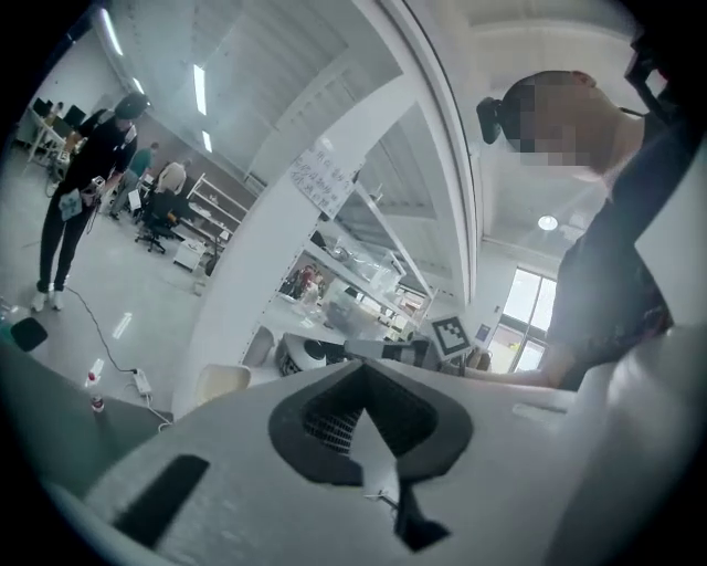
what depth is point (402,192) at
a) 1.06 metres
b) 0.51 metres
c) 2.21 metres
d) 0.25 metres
c
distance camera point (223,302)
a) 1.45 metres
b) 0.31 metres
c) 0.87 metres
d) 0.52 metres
d
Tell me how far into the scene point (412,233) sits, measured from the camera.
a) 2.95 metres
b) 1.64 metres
a
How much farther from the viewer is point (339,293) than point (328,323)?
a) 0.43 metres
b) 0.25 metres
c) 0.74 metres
b
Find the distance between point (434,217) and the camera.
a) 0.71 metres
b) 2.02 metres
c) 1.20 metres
b
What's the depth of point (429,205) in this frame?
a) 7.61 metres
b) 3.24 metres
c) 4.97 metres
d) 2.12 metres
d
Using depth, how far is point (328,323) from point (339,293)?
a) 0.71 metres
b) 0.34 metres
b
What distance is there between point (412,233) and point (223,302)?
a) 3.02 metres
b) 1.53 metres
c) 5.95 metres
a
